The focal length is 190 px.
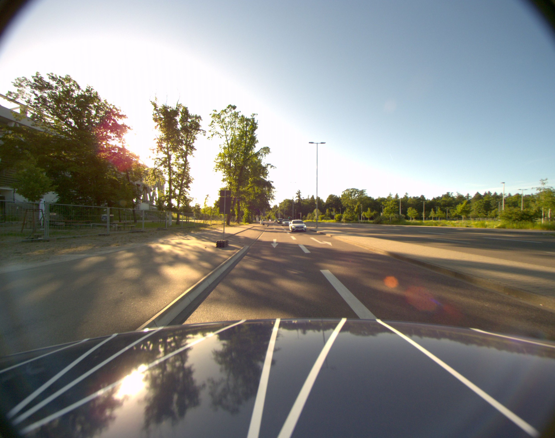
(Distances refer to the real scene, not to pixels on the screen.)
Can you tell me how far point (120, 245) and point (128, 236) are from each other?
4193mm

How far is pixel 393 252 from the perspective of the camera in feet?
26.6

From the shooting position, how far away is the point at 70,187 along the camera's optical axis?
76.8ft

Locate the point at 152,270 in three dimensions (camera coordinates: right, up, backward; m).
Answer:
(-3.82, -1.48, -5.88)

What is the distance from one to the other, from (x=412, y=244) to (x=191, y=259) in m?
11.8

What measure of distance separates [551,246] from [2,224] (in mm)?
42358

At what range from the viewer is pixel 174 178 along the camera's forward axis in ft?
105

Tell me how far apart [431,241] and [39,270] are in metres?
18.1

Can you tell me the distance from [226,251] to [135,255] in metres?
3.70

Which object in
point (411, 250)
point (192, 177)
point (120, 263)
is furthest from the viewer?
point (192, 177)

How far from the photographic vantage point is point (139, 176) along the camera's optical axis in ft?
89.8

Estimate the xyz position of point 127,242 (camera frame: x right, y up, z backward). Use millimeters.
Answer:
(-8942, -1250, -11543)

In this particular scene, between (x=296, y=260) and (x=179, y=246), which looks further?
(x=179, y=246)

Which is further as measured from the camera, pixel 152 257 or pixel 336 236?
pixel 336 236

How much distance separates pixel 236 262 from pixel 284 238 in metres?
9.22

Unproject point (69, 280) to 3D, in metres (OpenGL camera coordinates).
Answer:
(-5.13, -1.46, -4.80)

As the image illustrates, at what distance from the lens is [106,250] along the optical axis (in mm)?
9052

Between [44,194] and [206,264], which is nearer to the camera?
[206,264]

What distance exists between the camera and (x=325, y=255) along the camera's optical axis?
8.75m

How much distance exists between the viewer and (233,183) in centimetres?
3330

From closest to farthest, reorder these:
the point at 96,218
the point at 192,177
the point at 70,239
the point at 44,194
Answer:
the point at 70,239 < the point at 44,194 < the point at 96,218 < the point at 192,177

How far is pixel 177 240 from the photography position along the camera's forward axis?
13331 mm

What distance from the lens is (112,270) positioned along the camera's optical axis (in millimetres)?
5810
